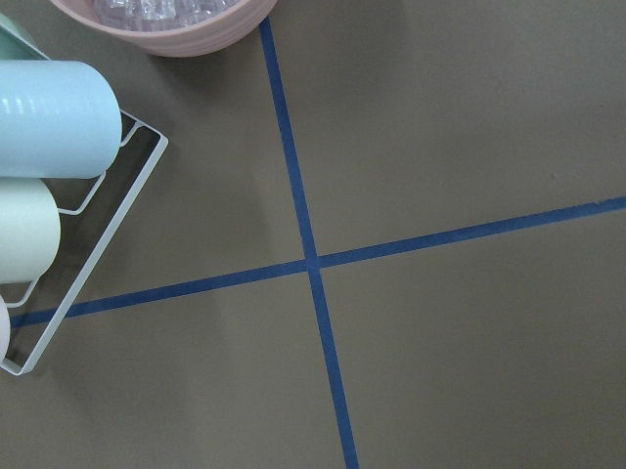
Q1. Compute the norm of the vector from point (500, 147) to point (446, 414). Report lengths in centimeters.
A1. ~21.9 centimeters

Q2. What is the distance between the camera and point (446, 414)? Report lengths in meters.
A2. ~0.356 meters

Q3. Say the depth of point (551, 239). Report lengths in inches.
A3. ~14.3 inches

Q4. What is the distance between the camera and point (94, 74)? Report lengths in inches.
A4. ~11.0 inches

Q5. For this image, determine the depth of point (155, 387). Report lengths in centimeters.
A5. ~36.6 centimeters

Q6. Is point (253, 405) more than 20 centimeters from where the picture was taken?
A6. yes

